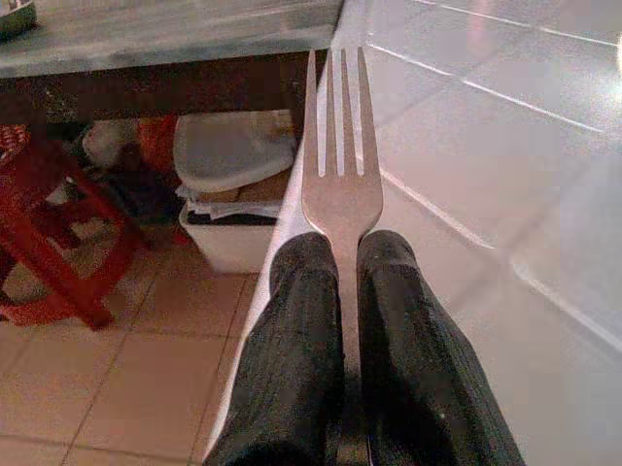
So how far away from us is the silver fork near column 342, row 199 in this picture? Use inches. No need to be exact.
4
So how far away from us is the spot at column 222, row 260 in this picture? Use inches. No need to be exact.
40
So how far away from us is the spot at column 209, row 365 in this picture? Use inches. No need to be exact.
35
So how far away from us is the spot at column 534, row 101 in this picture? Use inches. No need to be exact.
9
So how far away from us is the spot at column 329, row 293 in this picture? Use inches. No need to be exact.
3
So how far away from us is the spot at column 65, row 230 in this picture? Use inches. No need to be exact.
46
